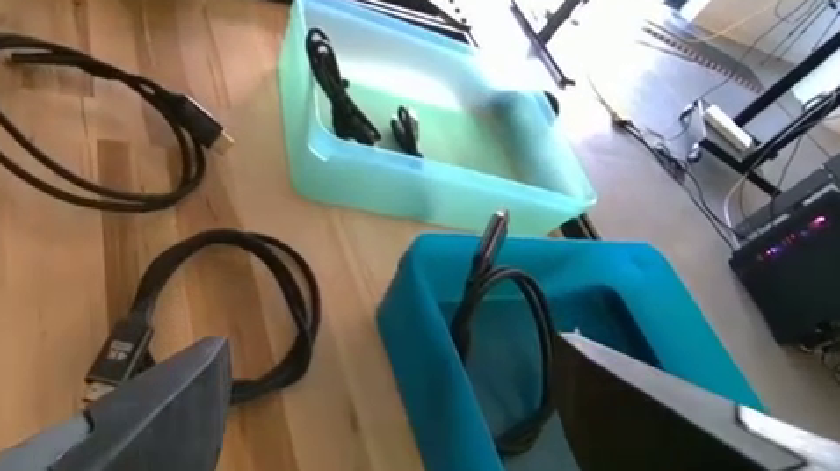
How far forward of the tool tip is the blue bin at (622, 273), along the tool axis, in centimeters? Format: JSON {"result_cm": 34.4}
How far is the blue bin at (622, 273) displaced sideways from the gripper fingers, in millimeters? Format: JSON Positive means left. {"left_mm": -219}
